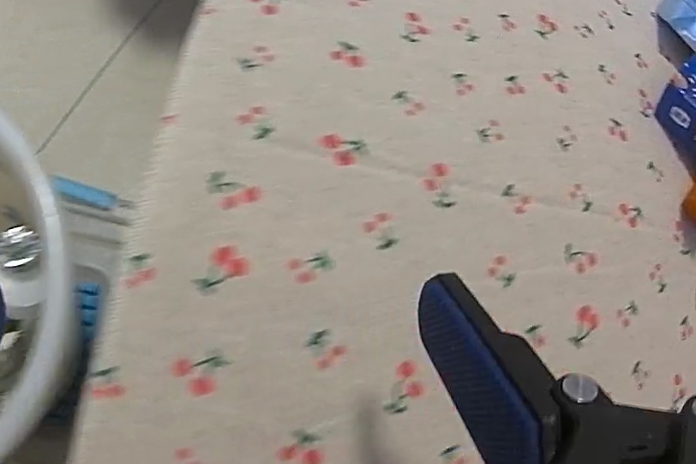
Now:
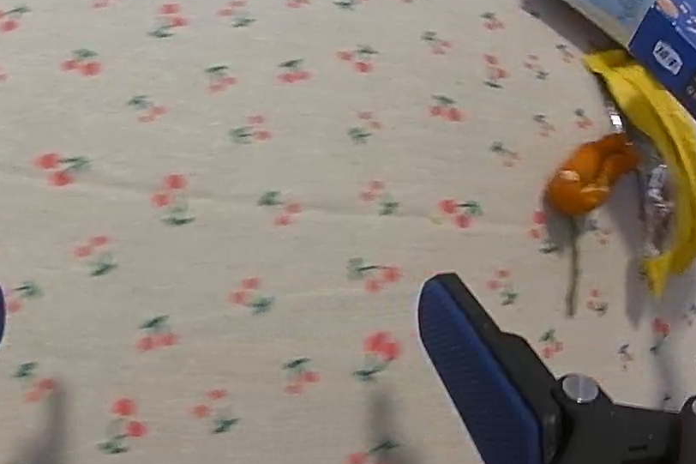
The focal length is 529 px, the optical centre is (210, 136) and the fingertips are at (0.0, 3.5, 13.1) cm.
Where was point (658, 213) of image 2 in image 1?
out of view
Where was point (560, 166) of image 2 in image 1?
[694, 184]
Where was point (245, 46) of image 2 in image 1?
[473, 59]
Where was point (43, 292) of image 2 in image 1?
[333, 264]
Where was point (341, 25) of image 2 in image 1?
[540, 50]
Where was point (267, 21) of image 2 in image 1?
[487, 40]
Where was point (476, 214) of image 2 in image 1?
[640, 218]
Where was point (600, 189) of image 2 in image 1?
out of view
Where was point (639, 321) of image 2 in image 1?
out of view
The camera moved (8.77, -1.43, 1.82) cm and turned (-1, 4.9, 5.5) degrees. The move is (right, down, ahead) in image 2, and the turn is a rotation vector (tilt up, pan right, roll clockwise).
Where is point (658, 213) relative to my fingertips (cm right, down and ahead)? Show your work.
Same point in image 1: out of view, so can't triangulate
Estimated depth ≈ 18.5 cm
Right of the camera ≈ 21.7 cm
Down from the camera ≈ 3.8 cm
Offset = (right, down, depth) − fingertips = (21.7, 3.8, 18.5) − (0.0, 3.5, 13.1) = (21.7, 0.3, 5.4) cm
Between the fingers? no
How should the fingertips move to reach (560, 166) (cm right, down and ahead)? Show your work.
Same point in image 1: (694, 184)
Lens distortion: too large to triangulate
Estimated depth ≈ 19.3 cm
Right of the camera ≈ 15.2 cm
Down from the camera ≈ 1.3 cm
Offset = (right, down, depth) − fingertips = (15.2, 1.3, 19.3) − (0.0, 3.5, 13.1) = (15.2, -2.2, 6.2) cm
Between the fingers? no
